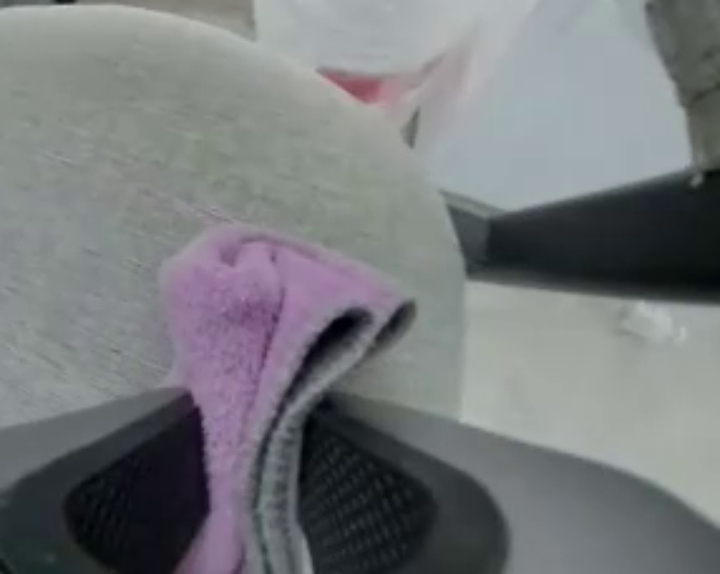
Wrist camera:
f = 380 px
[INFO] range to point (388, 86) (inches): 17
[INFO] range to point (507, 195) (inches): 25
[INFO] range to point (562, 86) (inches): 16
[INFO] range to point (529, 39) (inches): 14
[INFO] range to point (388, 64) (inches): 15
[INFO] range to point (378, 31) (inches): 13
